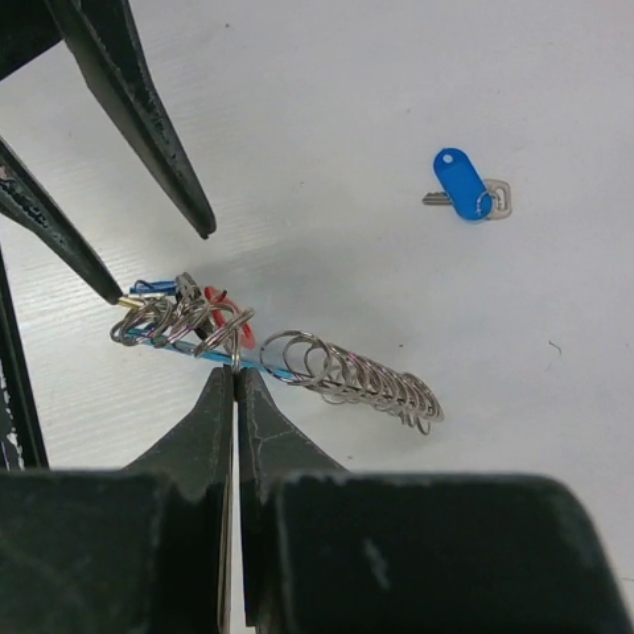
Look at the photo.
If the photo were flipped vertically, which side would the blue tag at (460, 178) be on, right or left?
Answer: Right.
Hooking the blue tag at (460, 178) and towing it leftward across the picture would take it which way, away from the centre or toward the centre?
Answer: Toward the centre.
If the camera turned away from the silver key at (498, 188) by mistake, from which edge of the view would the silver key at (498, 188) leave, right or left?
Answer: Right.
